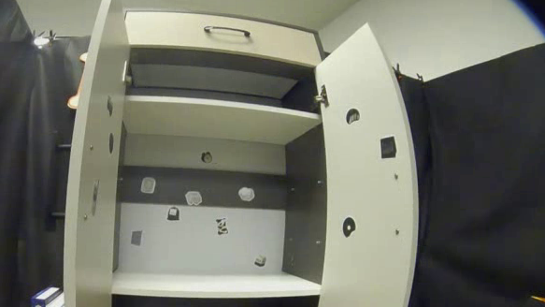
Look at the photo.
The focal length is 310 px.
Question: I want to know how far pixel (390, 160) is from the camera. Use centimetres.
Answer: 48.5 cm

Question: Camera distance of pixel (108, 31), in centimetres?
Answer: 41.0 cm

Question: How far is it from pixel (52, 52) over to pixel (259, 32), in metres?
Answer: 0.868 m

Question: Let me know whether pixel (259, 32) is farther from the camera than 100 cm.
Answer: No

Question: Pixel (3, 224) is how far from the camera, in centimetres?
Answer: 61.3 cm

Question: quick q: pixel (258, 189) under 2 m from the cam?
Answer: Yes

